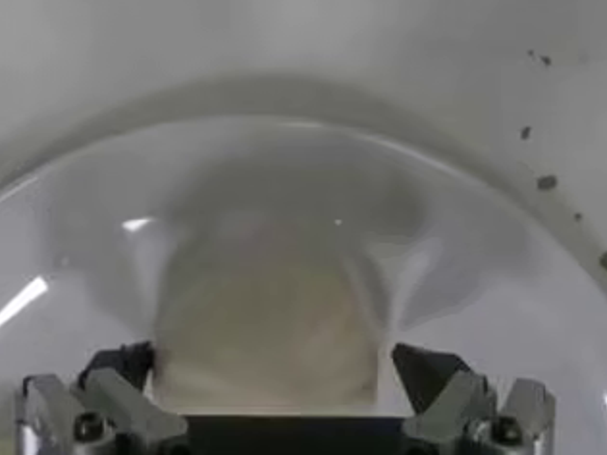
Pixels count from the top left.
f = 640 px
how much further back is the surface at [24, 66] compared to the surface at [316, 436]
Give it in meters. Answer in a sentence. That's about 0.078 metres.
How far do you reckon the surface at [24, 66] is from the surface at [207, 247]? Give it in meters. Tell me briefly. Estimated: 0.100 metres.
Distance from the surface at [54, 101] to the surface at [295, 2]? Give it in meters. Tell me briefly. About 0.102 metres.
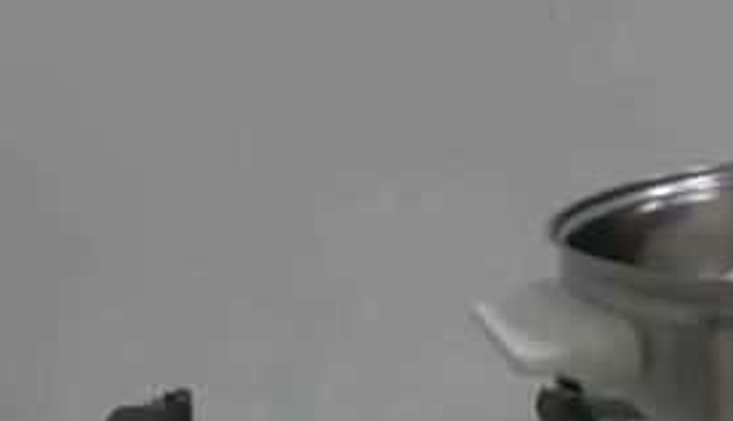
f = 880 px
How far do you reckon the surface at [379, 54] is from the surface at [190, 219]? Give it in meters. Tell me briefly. Estimated: 0.189 metres.
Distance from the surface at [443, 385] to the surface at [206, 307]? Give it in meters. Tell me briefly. About 0.193 metres.
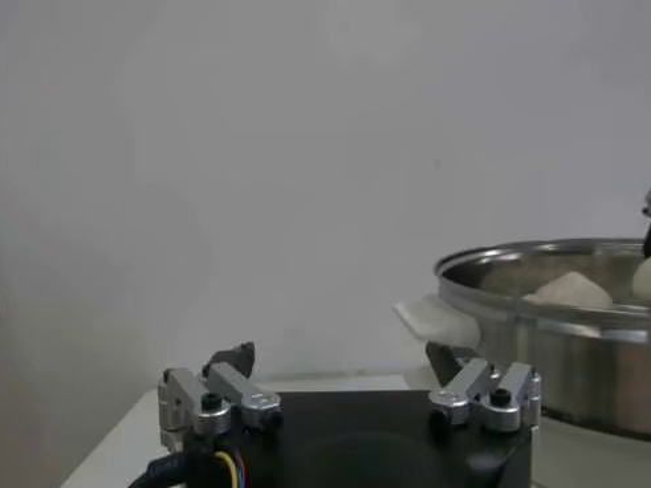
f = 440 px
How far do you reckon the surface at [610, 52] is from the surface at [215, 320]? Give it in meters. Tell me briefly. Estimated: 0.683 metres.
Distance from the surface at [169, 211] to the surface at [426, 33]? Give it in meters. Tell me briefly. About 0.448 metres.
